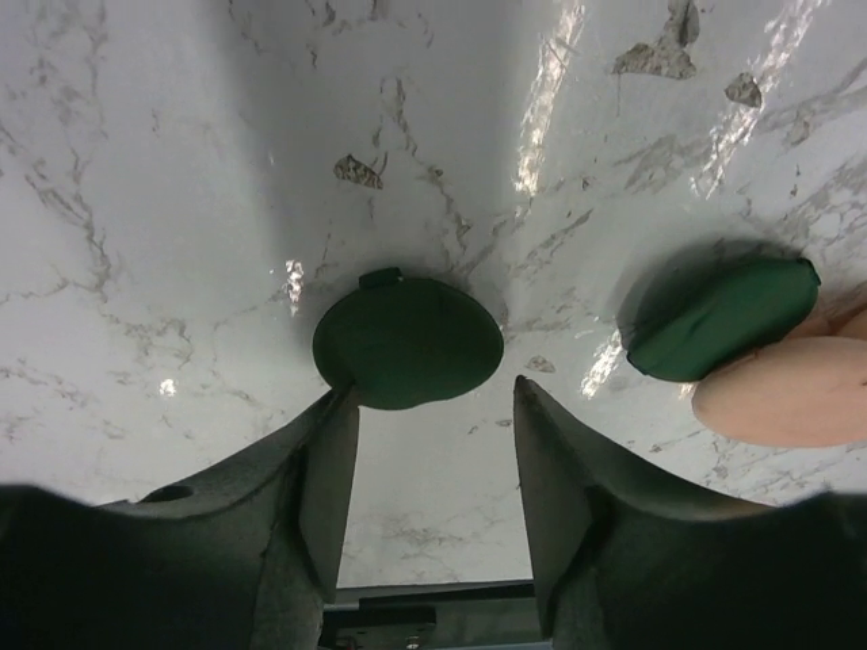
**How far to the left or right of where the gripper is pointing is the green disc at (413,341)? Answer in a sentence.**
It's 0.6 centimeters left.

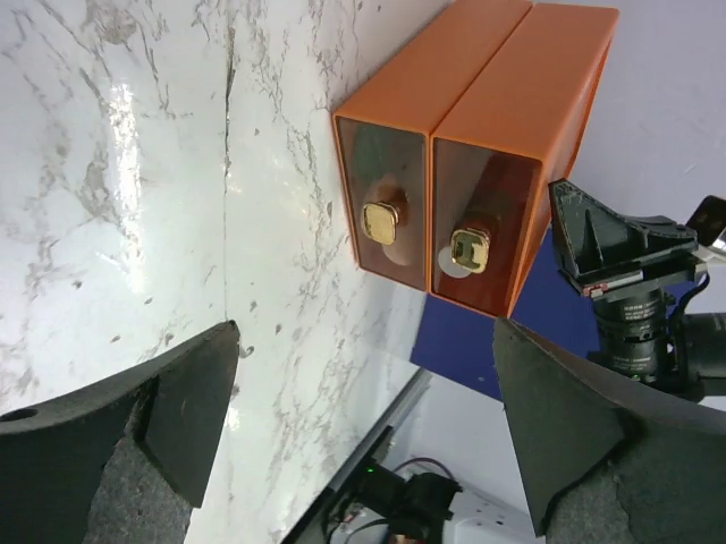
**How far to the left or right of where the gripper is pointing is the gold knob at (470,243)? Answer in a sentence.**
It's 7.2 centimeters right.

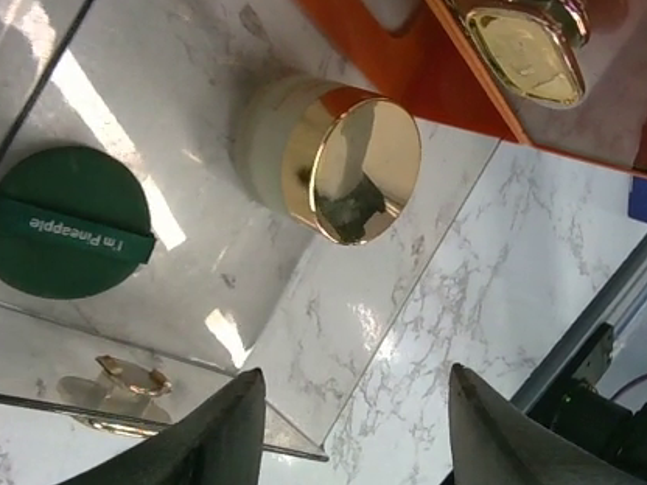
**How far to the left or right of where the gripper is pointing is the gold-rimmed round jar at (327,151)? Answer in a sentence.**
It's 1.0 centimeters left.

